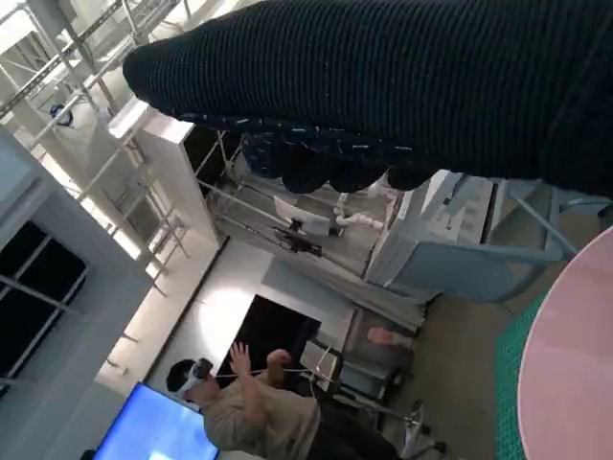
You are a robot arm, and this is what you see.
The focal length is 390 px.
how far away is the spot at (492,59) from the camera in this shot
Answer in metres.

~0.062 m.

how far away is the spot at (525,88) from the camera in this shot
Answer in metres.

~0.060 m.

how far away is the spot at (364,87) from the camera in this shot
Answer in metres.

~0.071 m.

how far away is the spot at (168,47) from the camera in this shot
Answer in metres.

~0.085 m.

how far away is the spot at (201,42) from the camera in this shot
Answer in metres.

~0.081 m.

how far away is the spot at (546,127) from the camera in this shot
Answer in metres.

~0.061 m.

